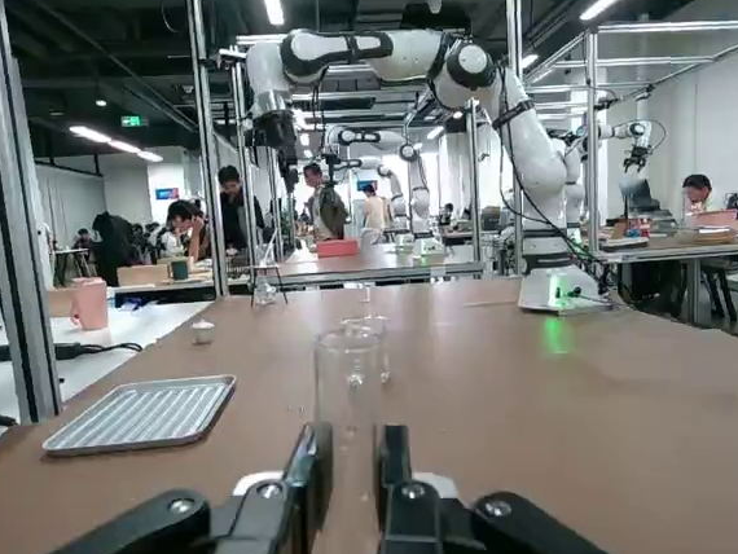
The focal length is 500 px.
Depth to the surface at 539,495, please. I need it in cm. Return JSON.
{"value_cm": 45.2}
Depth to the surface at 132,454, please. I need it in cm. Return JSON.
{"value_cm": 60.2}
Depth to the surface at 657,542, please. I need it in cm. Return JSON.
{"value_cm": 37.5}
